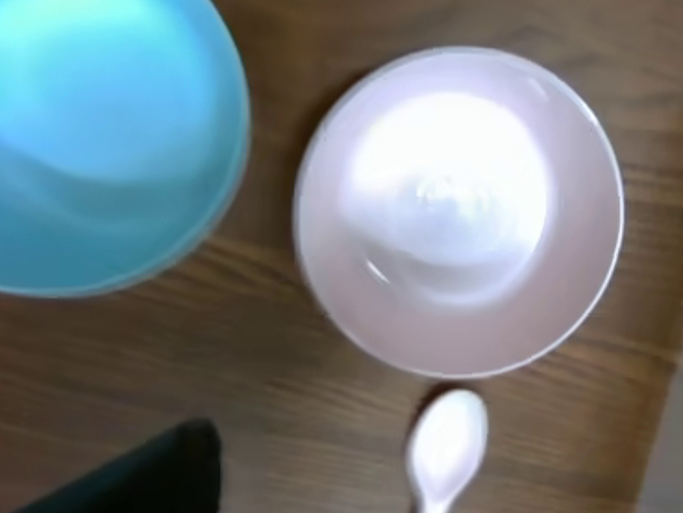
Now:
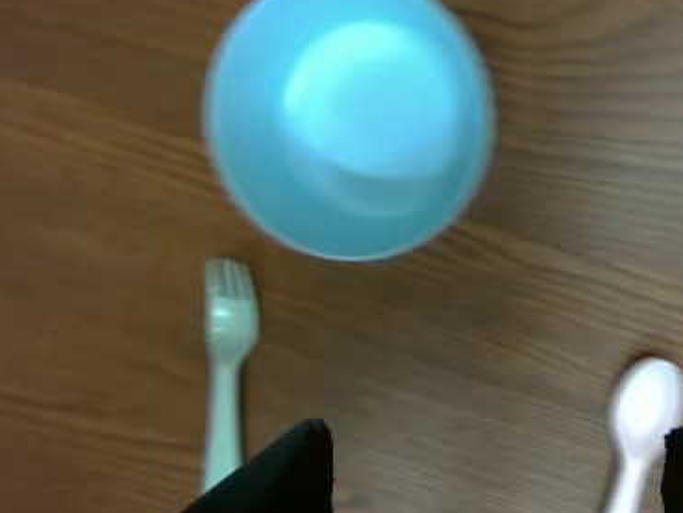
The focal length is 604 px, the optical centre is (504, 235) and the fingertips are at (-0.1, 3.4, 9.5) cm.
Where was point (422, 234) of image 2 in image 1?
[165, 255]
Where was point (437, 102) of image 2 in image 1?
[185, 89]
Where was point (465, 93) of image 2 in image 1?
[223, 79]
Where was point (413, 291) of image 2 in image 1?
[154, 325]
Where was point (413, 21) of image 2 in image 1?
out of view
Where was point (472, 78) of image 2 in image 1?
[233, 60]
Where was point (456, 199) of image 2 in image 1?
[210, 208]
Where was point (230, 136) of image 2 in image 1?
out of view
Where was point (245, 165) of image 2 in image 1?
out of view
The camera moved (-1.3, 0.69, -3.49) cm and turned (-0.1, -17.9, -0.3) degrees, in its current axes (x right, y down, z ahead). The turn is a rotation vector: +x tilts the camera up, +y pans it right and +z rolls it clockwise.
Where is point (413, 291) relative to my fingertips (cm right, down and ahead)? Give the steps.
In image 1: (154, 325)
Lens distortion: small
With the camera's turn undone = (154, 325) rotated by (0.1, 17.9, 0.3) degrees = (373, 312)
Disparity in x = 373 - 413 = -40 px
Pixels from centre = 373 - 504 = -131 px
Depth = (focal length · move right - pixels from centre · move ahead) / disparity = (604 · (-1.3) - (-131) · (-3.49)) / (-40) = (-785.2 - 457.19) / (-40) = -1242.39 / (-40) = 31.1 cm
Right of the camera = (x - centre x) · depth / focal length = (413 - 504) · 31.1 / 604 = -4.7 cm
Down from the camera = (y - centre y) · depth / focal length = (291 - 235) · 31.1 / 604 = 2.9 cm
Offset = (right, down, depth) - fingertips = (-4.7, 2.9, 31.1) - (-0.1, 3.4, 9.5) = (-4.6, -0.5, 21.6) cm
Would closing now pinch that exact spot? no
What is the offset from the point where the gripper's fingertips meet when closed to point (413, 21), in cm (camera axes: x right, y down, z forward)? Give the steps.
In image 1: out of view, so can't triangulate
Depth ≈ 27.7 cm
Right of the camera = (x - centre x) · depth / focal length = (413 - 504) · 27.7 / 604 = -4.2 cm
Down from the camera = (y - centre y) · depth / focal length = (21 - 235) · 27.7 / 604 = -9.8 cm
Offset = (right, down, depth) - fingertips = (-4.2, -9.8, 27.7) - (-0.1, 3.4, 9.5) = (-4.1, -13.2, 18.2) cm
Would closing now pinch that exact spot? no
